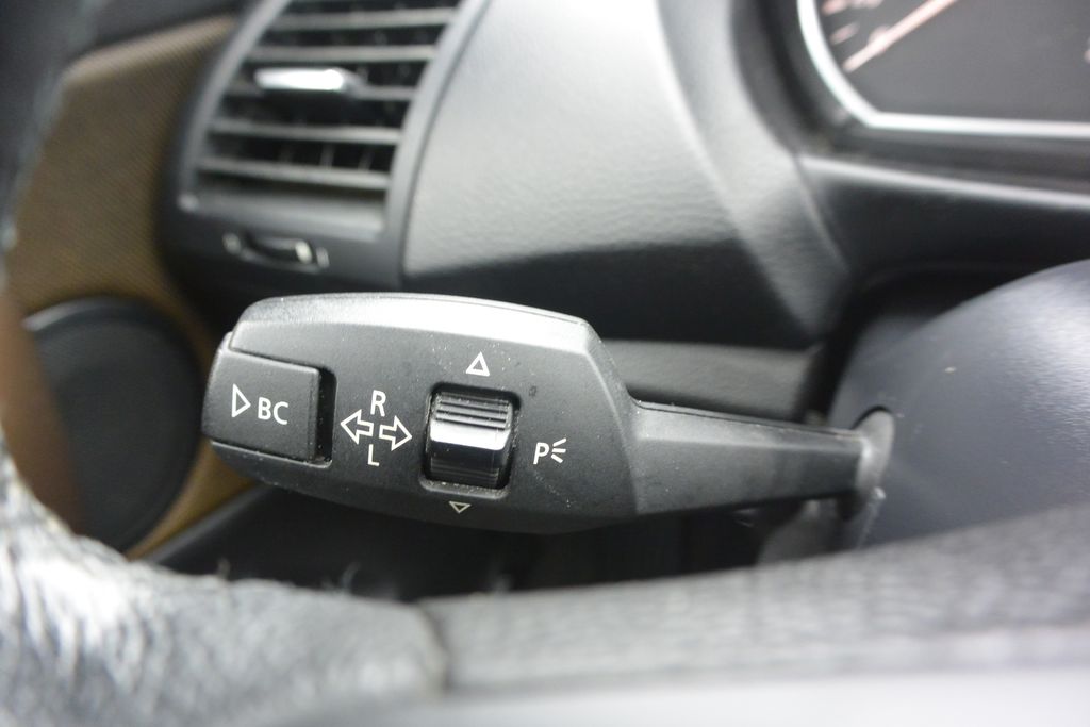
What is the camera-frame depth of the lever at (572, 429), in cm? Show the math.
Opposite edges: (208, 380), (862, 462)
Physical span across the view ~ 11.9 cm
Apparent span = sqrt((862 - 208)**2 + (462 - 380)**2) = 659 px
Focal length ~ 820 px
Depth = focal length * physical span / apparent span = 820 * 11.9 / 659 = 14.8 cm
